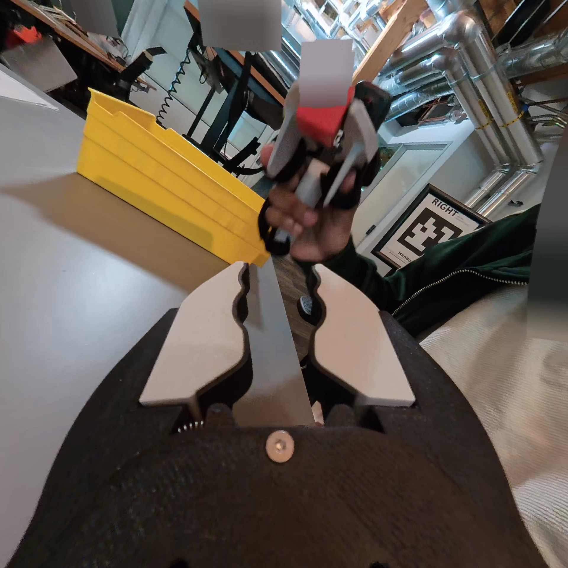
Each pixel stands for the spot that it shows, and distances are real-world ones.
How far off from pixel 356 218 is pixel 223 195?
372.7cm

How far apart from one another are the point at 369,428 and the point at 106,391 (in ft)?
0.23

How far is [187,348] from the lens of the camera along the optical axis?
77mm

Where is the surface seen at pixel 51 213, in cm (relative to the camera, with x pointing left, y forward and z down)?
(22.6, 23.1, -6.9)

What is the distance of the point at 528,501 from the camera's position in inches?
6.84

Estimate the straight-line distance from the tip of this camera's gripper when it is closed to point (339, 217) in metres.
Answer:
0.14

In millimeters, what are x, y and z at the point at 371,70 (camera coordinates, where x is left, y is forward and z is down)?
(-859, 2342, -2100)

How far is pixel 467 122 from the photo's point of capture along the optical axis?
2683mm

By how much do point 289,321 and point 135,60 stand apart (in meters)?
3.37

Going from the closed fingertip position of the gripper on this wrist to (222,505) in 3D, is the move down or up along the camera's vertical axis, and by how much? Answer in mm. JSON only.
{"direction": "down", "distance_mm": 49}

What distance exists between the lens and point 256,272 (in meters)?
0.46

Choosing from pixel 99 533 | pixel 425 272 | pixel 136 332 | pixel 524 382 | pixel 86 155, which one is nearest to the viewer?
pixel 99 533

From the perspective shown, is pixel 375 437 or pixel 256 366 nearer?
pixel 375 437

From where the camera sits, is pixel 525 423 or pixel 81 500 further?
pixel 525 423

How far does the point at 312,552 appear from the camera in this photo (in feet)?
0.12

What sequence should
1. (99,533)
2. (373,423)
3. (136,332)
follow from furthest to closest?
(136,332) → (373,423) → (99,533)

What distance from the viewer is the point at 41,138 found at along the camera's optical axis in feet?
1.08

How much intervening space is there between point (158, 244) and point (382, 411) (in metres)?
0.33

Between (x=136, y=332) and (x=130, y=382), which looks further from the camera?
(x=136, y=332)

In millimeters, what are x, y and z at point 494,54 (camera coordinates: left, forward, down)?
(-1602, 1811, -1744)

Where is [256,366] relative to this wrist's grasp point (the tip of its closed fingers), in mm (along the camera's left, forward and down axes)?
(27, 106, 96)

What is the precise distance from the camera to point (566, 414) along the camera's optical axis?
0.616 feet

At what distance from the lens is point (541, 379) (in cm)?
20.6

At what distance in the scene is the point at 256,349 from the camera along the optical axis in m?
0.27

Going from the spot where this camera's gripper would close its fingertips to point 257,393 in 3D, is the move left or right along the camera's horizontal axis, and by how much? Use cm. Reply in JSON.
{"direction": "left", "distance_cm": 2.3}

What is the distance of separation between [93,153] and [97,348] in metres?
0.28

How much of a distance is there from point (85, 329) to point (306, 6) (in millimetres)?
4914
